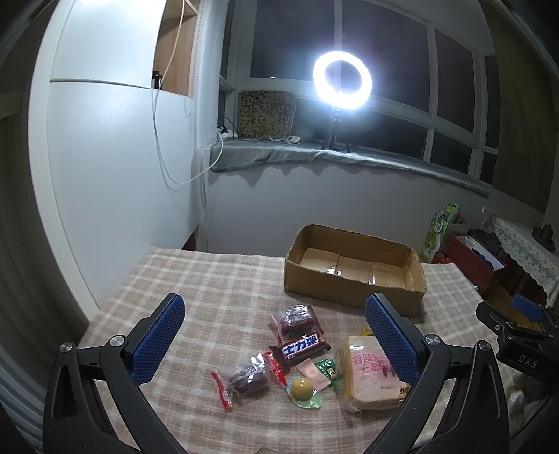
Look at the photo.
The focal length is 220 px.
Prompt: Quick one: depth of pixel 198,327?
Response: 289mm.

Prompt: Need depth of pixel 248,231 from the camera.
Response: Approximately 896mm.

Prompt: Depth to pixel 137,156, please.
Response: It's 390mm away.

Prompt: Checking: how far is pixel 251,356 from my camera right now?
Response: Maybe 254mm.

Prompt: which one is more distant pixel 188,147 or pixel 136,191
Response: Probably pixel 188,147.

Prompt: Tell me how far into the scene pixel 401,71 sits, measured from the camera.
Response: About 1116mm from the camera.

